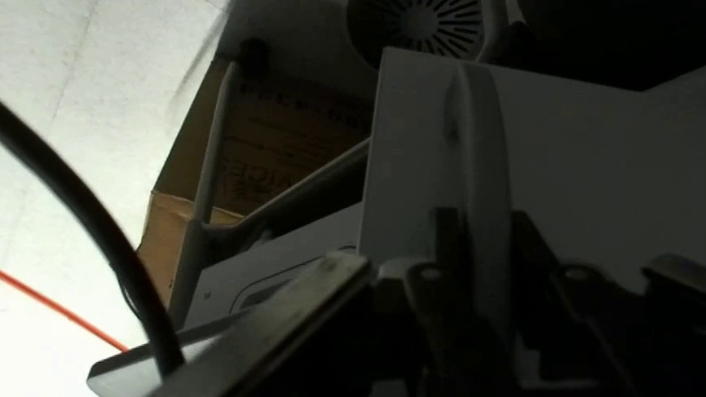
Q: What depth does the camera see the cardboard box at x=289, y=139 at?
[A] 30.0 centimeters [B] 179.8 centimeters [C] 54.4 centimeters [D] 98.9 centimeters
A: [D]
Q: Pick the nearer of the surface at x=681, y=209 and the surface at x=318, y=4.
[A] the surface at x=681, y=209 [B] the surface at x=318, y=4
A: [A]
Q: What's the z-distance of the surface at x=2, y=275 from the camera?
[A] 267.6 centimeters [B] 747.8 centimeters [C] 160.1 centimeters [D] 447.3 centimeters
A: [C]
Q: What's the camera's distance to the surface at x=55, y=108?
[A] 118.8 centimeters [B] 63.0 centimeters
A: [A]
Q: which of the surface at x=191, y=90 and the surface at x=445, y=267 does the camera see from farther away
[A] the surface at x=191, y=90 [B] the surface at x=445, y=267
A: [A]
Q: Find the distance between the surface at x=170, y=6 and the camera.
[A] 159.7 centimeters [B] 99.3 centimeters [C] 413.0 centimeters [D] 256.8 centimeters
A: [B]
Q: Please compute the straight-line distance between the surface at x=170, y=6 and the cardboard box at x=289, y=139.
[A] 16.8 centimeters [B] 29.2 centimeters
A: [B]
